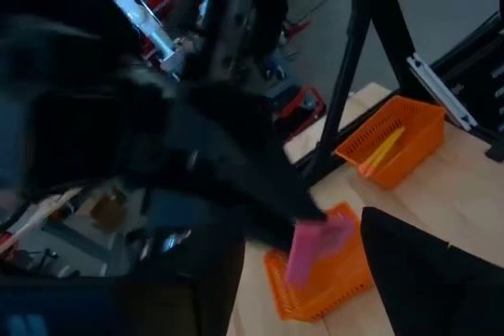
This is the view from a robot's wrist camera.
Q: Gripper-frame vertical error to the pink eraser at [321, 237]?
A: Target offset 0.2 in down.
